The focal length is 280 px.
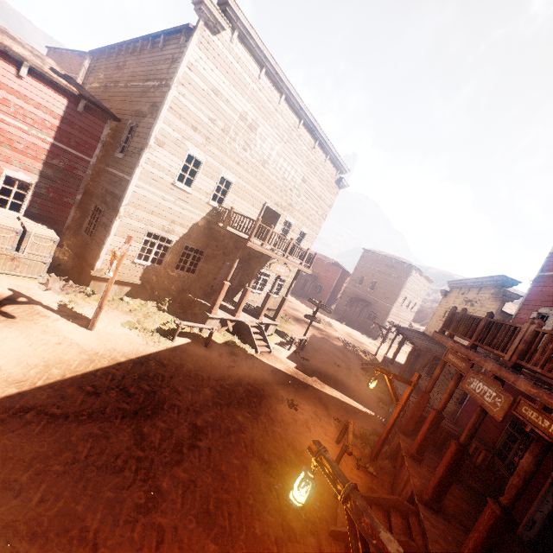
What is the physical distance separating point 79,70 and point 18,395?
3097 centimetres

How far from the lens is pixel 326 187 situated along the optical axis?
20.2 m

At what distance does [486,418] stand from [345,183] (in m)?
16.7

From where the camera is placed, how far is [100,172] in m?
12.9

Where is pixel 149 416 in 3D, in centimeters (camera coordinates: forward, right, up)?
(672, -310, -341)

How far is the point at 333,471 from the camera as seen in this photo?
3.00 metres

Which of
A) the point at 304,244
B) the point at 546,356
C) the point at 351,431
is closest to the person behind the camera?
the point at 546,356

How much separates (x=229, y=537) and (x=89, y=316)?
825 centimetres

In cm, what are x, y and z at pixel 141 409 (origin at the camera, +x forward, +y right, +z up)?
(682, -334, -329)

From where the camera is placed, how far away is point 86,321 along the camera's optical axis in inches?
370

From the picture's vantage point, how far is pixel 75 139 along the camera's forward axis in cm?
1140

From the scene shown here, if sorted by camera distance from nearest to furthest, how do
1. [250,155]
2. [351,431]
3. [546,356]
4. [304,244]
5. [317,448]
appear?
[317,448]
[546,356]
[351,431]
[250,155]
[304,244]

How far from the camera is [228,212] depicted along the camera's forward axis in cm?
1352

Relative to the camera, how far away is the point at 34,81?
9.98m

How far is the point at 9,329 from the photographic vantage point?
7.37 meters

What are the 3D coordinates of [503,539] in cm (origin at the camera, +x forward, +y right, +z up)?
(462, 379, -439)

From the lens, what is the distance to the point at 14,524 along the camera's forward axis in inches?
150

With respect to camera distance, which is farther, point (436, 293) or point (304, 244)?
point (436, 293)

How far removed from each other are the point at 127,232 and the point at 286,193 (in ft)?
31.7

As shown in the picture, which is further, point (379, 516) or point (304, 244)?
point (304, 244)

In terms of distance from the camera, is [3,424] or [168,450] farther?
[168,450]

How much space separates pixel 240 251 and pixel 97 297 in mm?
6272

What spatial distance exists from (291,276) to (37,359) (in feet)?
54.3
